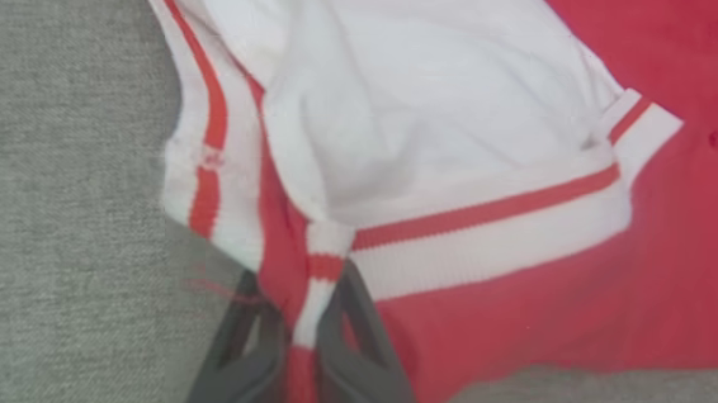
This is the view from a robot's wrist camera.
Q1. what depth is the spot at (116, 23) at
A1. Approximately 17.3 cm

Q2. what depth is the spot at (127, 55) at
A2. Approximately 17.0 cm

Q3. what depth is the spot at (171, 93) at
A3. Approximately 16.7 cm

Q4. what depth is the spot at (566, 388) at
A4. Approximately 16.4 cm

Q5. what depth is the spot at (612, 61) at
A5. Approximately 20.4 cm

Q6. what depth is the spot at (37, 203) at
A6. Approximately 14.7 cm

